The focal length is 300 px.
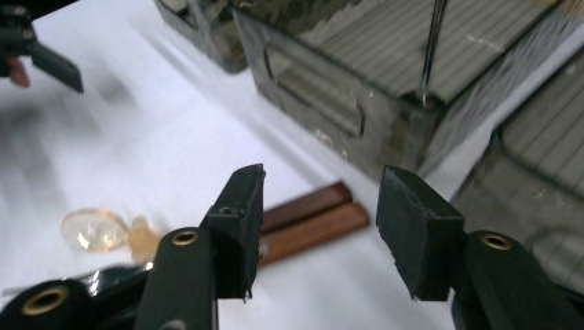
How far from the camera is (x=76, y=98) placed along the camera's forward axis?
0.947ft

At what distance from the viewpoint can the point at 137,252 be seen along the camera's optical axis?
174 mm

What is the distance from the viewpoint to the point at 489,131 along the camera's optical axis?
19.7cm

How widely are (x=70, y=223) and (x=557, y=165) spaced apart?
30.1 centimetres

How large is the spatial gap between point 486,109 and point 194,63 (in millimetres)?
247

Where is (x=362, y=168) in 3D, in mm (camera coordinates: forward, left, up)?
(189, -45, -2)

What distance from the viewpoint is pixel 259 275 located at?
16.9cm

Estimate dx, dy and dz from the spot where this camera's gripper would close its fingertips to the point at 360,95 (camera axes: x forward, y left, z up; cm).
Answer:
(3.0, -2.4, 4.2)

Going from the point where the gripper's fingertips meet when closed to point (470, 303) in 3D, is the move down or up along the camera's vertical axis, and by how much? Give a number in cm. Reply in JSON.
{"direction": "down", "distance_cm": 2.1}

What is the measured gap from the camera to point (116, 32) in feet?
1.141

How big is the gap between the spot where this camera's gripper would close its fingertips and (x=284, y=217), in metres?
0.067

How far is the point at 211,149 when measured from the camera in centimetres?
22.5

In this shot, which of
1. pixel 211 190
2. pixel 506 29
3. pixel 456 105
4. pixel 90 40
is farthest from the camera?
pixel 90 40

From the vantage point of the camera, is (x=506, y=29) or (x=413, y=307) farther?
(x=506, y=29)

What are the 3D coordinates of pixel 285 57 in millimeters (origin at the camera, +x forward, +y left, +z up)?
(175, 3, 64)

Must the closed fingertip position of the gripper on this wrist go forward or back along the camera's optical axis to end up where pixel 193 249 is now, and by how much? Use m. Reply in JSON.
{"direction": "back", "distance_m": 0.050}

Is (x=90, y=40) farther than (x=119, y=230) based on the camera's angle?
Yes

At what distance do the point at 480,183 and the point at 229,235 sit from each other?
0.348 feet

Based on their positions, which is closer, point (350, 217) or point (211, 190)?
point (350, 217)

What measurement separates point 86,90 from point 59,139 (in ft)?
0.206

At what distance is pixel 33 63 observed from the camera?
232 mm

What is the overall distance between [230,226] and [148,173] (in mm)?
181

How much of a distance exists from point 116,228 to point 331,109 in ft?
0.558

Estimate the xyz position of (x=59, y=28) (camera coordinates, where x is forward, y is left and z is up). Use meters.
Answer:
(0.373, 0.291, 0.174)

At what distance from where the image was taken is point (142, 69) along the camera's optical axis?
0.298 meters

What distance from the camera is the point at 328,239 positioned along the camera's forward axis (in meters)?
0.168

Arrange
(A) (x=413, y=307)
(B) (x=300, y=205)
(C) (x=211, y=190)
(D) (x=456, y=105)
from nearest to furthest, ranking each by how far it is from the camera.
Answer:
(D) (x=456, y=105) → (A) (x=413, y=307) → (B) (x=300, y=205) → (C) (x=211, y=190)
